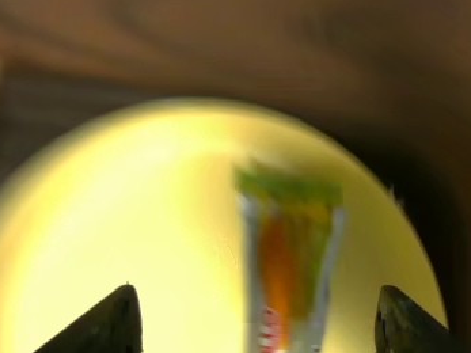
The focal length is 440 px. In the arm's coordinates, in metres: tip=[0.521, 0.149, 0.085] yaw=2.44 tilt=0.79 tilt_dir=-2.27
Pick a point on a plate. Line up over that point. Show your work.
Plate: at (113, 215)
Spot straight below the gripper: (254, 327)
Offset right in the picture ≈ -0.061 m
Offset up in the picture ≈ 0.046 m
Picture right, in the arm's axes = (cos(yaw), sin(yaw)) = (cos(2.44), sin(2.44)) = (-0.764, 0.645)
Picture up, in the arm's axes = (-sin(yaw), cos(yaw)) = (-0.645, -0.764)
Move = offset right × picture right + offset up × picture up = -0.061 × (-0.764, 0.645) + 0.046 × (-0.645, -0.764) = (0.017, -0.074) m
Goal = tip + move = (0.521, 0.149) + (0.017, -0.074) = (0.538, 0.075) m
Distance to move = √(0.017² + (-0.074)²) = 0.076 m
Lined up before moving (within 0.02 m)? 0.076 ≥ 0.02, so no
